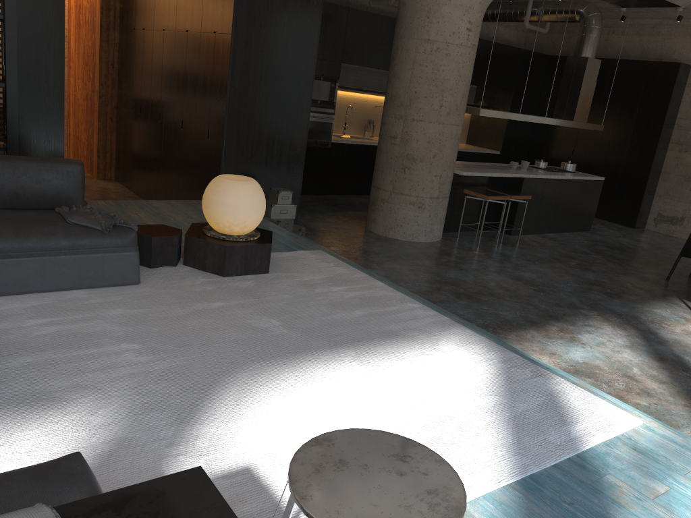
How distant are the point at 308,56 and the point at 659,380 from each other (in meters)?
4.50

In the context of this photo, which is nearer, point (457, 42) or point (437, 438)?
point (437, 438)

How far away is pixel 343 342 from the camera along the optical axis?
3.41m

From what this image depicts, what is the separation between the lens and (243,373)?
9.53ft

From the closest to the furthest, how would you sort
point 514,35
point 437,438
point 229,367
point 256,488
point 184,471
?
point 184,471 < point 256,488 < point 437,438 < point 229,367 < point 514,35

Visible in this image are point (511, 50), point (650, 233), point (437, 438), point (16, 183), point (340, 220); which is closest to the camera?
point (437, 438)

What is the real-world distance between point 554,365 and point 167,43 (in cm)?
559

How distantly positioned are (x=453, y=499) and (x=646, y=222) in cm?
1152

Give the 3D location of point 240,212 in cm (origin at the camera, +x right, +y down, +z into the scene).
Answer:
(-74, -32, 420)

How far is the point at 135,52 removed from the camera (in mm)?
8003

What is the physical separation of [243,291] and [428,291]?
2550mm

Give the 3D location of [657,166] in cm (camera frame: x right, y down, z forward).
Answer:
(578, -172, 1108)

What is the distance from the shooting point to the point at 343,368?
3092mm

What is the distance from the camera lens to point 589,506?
2.29 m

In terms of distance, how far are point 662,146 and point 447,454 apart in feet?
34.4

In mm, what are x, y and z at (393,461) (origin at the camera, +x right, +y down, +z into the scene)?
(128, 535, 1585)

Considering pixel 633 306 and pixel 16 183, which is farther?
pixel 633 306

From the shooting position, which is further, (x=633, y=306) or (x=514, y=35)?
(x=514, y=35)

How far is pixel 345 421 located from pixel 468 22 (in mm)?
6036

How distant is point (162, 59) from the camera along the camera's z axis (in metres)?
7.22

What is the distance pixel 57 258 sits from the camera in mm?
3491

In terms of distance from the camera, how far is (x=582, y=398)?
3140 mm

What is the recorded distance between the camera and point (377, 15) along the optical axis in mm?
9759
